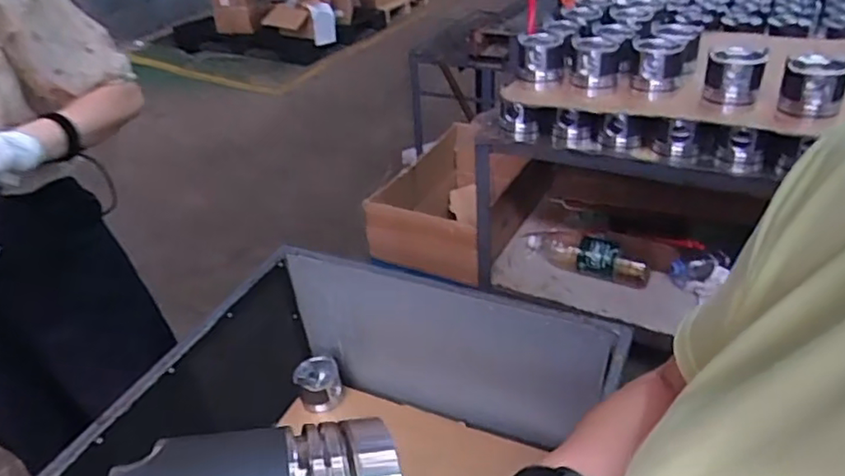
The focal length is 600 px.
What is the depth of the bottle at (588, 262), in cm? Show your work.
Endpoints: (526, 239), (650, 271)
Physical size ≈ 34.7 cm
Size in the image = sqrt((650 - 526)^2 + (271 - 239)^2) = 128 px
Depth = focal length * physical size / size in the image = 600 * 34.7 / 128 = 162.7 cm
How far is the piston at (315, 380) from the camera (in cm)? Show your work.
Endpoints: (317, 355), (317, 413)
Physical size ≈ 13.2 cm
Size in the image = 413 - 355 = 58 px
Depth = focal length * physical size / size in the image = 600 * 13.2 / 58 = 136.6 cm
